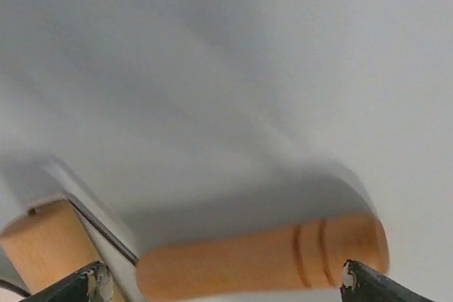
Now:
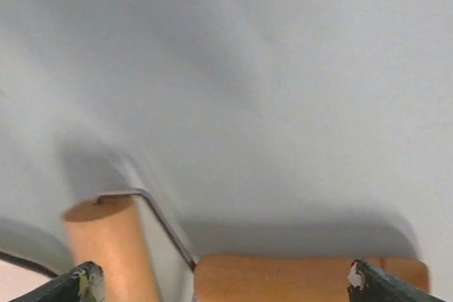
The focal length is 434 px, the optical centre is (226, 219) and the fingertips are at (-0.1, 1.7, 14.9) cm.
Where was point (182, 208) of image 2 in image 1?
[118, 202]
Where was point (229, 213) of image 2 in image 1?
[164, 199]
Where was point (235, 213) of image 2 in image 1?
[170, 198]
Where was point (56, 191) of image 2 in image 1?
[1, 203]
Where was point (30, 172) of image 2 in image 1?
out of view
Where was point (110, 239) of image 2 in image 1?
[49, 247]
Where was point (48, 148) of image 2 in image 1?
out of view
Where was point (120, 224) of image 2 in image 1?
[54, 231]
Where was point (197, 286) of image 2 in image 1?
[142, 283]
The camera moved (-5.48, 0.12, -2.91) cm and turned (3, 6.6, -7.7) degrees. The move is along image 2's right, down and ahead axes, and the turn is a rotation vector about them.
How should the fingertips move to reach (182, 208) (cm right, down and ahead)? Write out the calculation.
Match in image 1: (118, 202)
Lens distortion: small
Corrected for the turn = (118, 202) rotated by (-3, -6.6, 7.7) degrees = (65, 206)
Shift in x = 65 - 182 = -117 px
Pixels from centre = 65 - 226 = -161 px
Depth = (focal length * move right - pixels from centre * move ahead) / shift = (434 * (-5.48) - (-161) * (-2.91)) / (-117) = (-2378.32 - 468.51) / (-117) = -2846.83 / (-117) = 24.3 cm
Right of the camera = (x - centre x) * depth / focal length = (182 - 226) * 24.3 / 434 = -2.5 cm
Down from the camera = (y - centre y) * depth / focal length = (208 - 219) * 24.3 / 434 = -0.6 cm
From the fingertips = (right, down, depth) - fingertips = (-2.5, -0.6, 24.3) - (-0.1, 1.7, 14.9) = (-2.4, -2.3, 9.4) cm
Would the fingertips close on that exact spot? no
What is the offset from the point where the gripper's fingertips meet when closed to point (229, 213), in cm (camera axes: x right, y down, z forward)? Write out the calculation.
Match in image 1: (164, 199)
Lens distortion: small
Corrected for the turn = (164, 199) rotated by (-3, -6.6, 7.7) degrees = (114, 210)
Shift in x = 114 - 229 = -115 px
Pixels from centre = 114 - 226 = -112 px
Depth = (focal length * move right - pixels from centre * move ahead) / shift = (434 * (-5.48) - (-112) * (-2.91)) / (-115) = (-2378.32 - 325.92) / (-115) = -2704.24 / (-115) = 23.5 cm
Right of the camera = (x - centre x) * depth / focal length = (229 - 226) * 23.5 / 434 = 0.2 cm
Down from the camera = (y - centre y) * depth / focal length = (213 - 219) * 23.5 / 434 = -0.3 cm
From the fingertips = (right, down, depth) - fingertips = (0.2, -0.3, 23.5) - (-0.1, 1.7, 14.9) = (0.3, -2.0, 8.6) cm
Would the fingertips close on that exact spot? no
